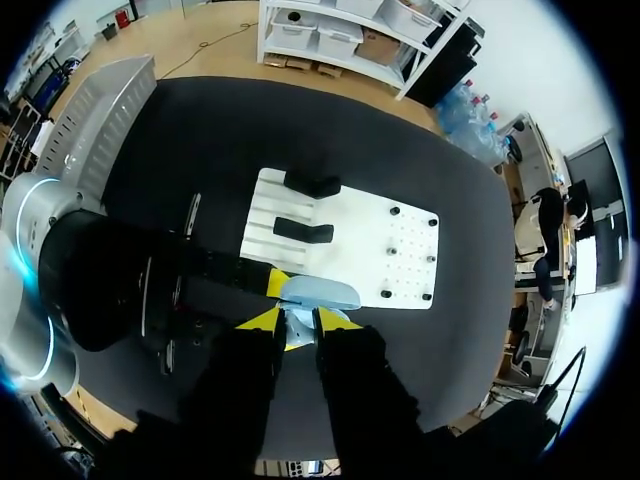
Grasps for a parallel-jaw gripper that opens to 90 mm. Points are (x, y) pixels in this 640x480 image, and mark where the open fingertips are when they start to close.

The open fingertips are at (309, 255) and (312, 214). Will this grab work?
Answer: Yes

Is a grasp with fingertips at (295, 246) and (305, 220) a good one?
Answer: Yes

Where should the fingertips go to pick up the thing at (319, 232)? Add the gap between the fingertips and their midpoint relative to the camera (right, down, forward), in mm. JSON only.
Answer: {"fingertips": [[297, 250], [303, 216]], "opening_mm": 42, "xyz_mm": [-8, 0, 255]}

